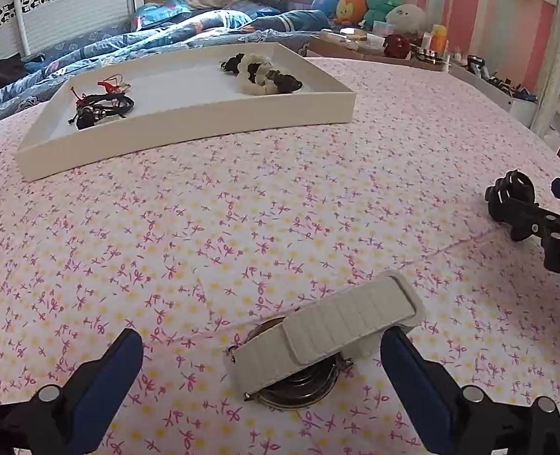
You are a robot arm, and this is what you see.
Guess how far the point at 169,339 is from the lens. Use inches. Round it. Approximately 5 inches.
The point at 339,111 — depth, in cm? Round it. Approximately 28 centimetres.
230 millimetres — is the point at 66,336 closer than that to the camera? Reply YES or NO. YES.
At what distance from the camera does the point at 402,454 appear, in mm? Approximately 97 millimetres.
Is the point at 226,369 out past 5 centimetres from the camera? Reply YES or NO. YES.
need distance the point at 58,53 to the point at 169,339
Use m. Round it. Approximately 2.52 metres.
